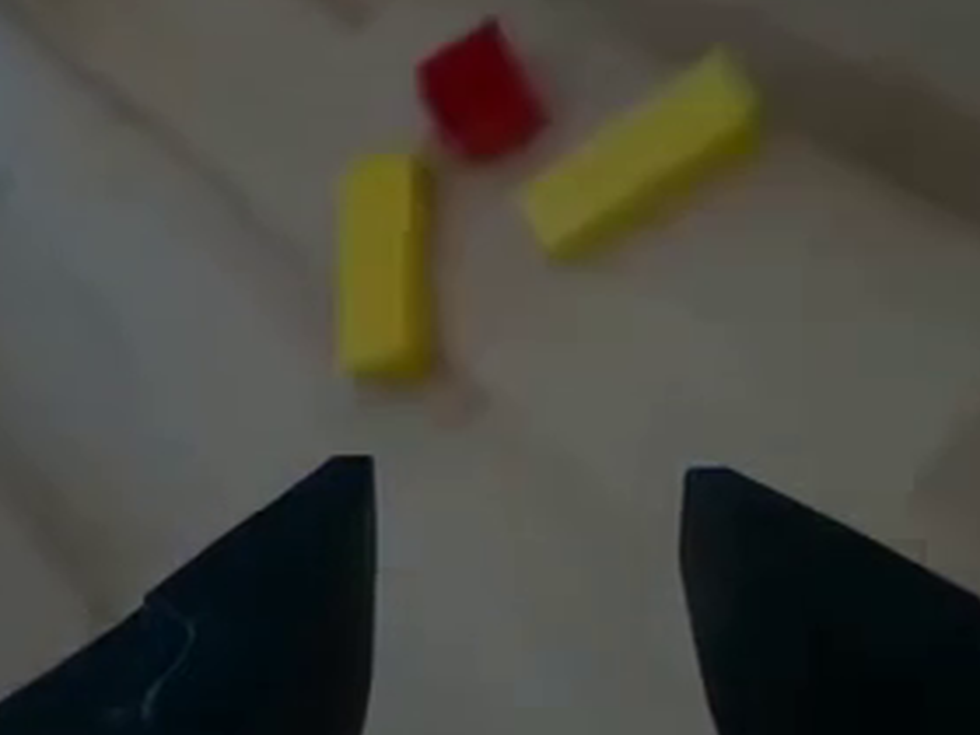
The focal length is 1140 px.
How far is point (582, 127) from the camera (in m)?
0.356
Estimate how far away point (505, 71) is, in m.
0.348
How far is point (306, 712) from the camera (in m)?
0.074
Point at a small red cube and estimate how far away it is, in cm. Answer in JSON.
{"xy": [481, 103], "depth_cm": 34.8}
